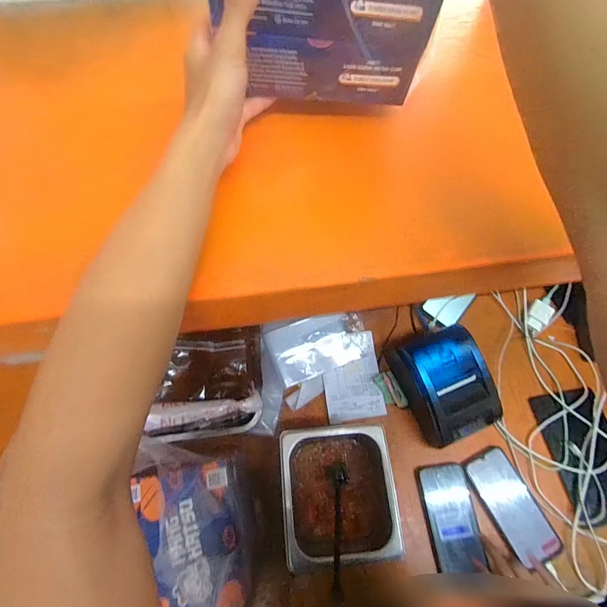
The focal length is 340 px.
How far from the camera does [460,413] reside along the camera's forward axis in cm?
57.2

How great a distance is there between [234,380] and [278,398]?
11.2 cm

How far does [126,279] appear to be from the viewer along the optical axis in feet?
0.653

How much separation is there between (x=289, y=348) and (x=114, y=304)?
1.441 ft

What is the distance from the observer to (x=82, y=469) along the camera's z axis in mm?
166

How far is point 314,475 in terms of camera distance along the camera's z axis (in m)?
0.548

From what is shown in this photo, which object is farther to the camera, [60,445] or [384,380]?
[384,380]

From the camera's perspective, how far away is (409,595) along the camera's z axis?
527mm

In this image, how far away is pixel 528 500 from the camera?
577 millimetres

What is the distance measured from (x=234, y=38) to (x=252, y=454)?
1.914ft

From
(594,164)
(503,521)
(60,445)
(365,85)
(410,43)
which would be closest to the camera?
(60,445)

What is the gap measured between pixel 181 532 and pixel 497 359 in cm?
60.8

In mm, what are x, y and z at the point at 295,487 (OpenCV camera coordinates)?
(-13, 293, 541)

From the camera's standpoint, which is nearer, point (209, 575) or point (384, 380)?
point (209, 575)

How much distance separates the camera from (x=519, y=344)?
68.0 cm

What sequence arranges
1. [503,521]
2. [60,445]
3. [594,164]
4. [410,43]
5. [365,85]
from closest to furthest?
1. [60,445]
2. [594,164]
3. [410,43]
4. [365,85]
5. [503,521]

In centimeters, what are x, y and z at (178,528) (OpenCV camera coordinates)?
(-15.1, 27.2, 41.1)

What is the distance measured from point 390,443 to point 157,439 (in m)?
0.397

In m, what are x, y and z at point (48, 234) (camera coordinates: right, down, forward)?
(-0.244, -0.066, 0.326)

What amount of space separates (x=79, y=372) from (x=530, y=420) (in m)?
0.734

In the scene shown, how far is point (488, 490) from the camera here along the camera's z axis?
1.891 ft

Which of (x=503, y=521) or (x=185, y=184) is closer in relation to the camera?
(x=185, y=184)

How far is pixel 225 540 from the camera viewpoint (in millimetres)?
416
